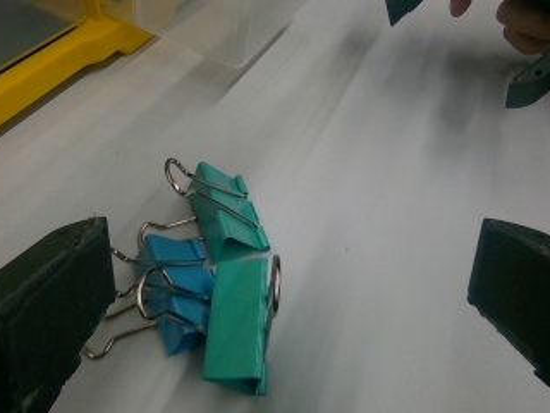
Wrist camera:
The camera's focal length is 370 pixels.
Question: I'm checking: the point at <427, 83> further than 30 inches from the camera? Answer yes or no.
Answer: no

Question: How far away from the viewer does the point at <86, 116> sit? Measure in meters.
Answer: Estimated at 0.205 meters.

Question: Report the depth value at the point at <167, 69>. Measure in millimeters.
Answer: Approximately 241 millimeters.

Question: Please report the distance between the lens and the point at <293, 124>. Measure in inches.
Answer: Somewhere near 9.0 inches.

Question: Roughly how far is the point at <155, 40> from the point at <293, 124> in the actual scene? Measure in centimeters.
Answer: Around 11.9 centimeters.

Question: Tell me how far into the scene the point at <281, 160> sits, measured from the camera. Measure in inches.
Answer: It's roughly 8.2 inches from the lens.

